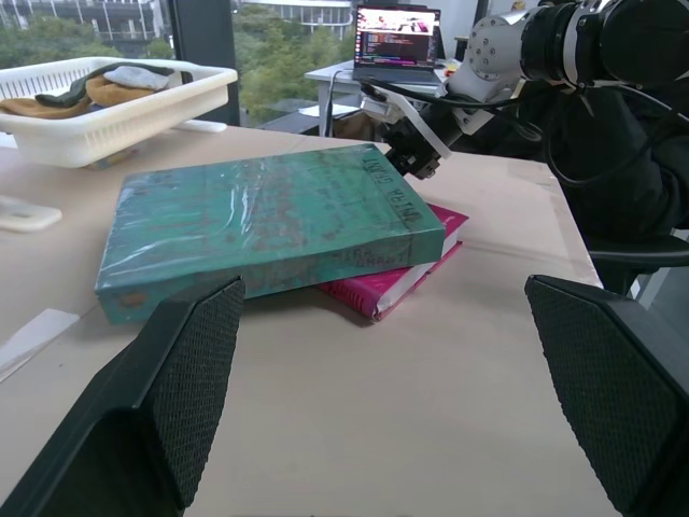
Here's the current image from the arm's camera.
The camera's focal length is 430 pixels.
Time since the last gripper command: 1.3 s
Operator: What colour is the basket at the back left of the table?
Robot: The basket is white.
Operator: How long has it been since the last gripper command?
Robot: 1.3 seconds.
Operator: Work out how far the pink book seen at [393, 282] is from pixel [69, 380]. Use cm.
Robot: roughly 21.6 cm
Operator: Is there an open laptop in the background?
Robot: Yes, there is.
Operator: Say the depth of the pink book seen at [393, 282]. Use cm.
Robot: roughly 31.0 cm
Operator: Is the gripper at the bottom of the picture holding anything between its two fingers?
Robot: No, there is nothing held between its two fingers.
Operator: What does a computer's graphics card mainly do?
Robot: It mainly produces the images that are shown on the screen.
